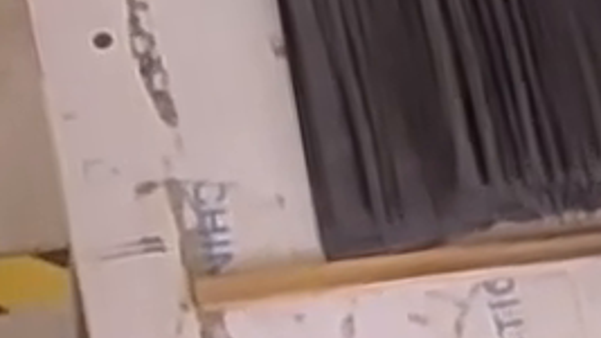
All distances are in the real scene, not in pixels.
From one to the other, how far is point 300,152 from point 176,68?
2.54 inches

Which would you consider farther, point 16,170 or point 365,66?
point 16,170

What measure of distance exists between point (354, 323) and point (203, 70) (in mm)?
125

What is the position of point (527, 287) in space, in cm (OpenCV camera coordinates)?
(8.9, 4.7, 60.3)

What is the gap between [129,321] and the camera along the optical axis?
0.578 m

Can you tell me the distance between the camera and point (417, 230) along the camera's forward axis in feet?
1.954

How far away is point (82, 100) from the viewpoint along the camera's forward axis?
0.617 metres

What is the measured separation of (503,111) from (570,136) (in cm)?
2.8

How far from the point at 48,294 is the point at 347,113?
836mm

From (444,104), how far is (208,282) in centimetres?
11.7

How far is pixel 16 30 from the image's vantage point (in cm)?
147.0

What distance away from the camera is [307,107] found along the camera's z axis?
0.617 m

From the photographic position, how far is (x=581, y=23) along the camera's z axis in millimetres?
602

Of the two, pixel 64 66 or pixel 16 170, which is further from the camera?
pixel 16 170

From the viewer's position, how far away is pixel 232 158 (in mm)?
611

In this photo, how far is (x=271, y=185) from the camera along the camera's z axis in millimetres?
606

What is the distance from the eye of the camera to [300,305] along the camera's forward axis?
58.5 centimetres

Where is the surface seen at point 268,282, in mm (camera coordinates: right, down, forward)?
(-12, 44, 589)

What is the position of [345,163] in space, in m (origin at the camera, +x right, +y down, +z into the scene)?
(0.018, -0.002, 0.604)

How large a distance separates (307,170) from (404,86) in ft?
0.167
